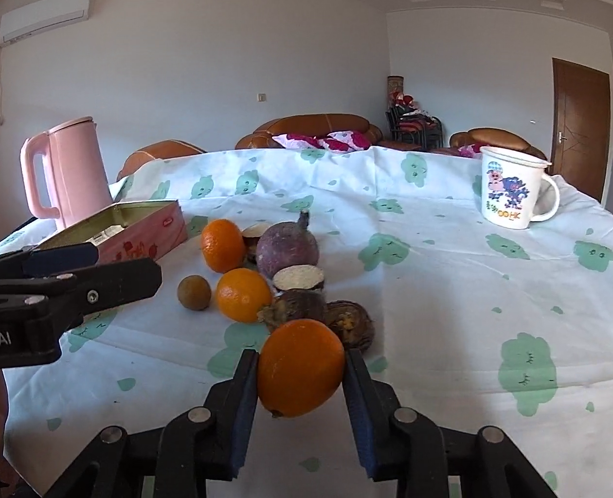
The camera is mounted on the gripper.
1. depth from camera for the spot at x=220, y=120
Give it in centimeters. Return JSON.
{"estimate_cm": 260.4}
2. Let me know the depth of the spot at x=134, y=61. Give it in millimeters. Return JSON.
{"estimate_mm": 1844}
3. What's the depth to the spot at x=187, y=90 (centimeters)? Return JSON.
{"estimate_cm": 227.5}
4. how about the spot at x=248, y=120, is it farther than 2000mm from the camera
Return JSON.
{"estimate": true}
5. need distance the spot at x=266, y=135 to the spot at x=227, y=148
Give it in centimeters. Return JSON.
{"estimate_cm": 40.1}
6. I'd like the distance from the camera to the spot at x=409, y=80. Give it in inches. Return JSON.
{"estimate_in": 155.9}
